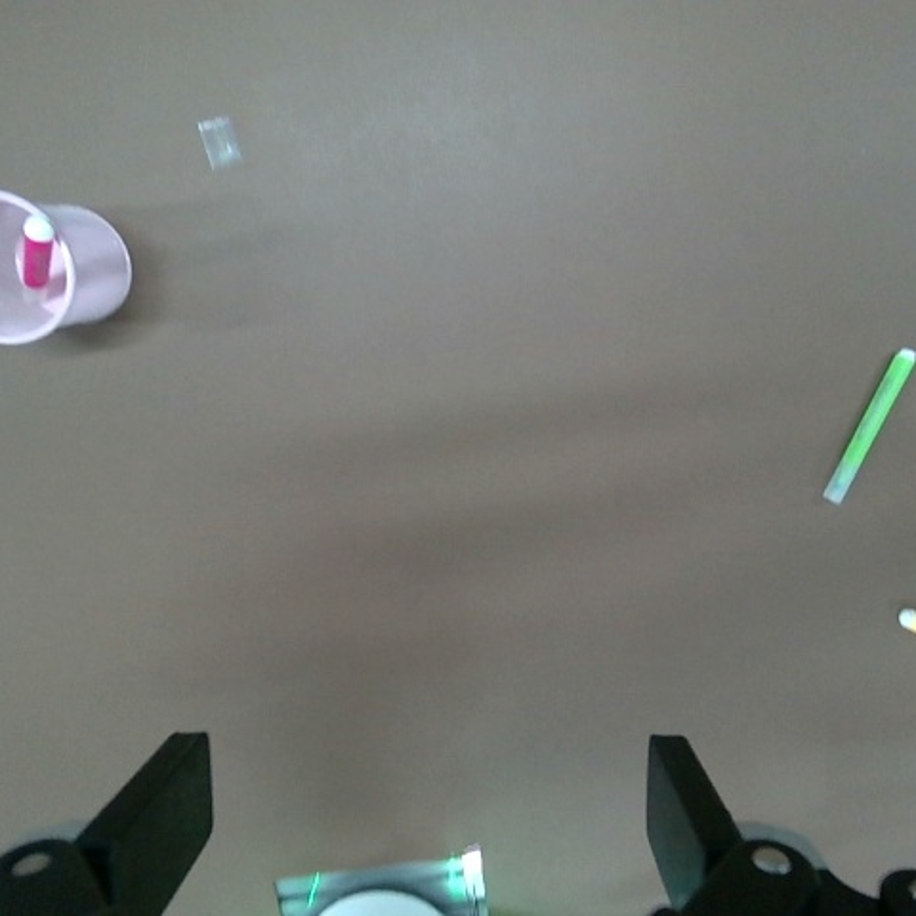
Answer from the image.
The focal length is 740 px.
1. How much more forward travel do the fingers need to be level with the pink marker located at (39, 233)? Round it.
0.29 metres
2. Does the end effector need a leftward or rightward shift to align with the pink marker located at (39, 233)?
Left
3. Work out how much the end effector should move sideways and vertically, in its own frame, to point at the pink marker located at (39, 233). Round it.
Left 0.25 metres; up 0.18 metres
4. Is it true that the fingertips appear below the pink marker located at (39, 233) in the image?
Yes
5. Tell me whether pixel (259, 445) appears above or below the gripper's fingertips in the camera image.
Above
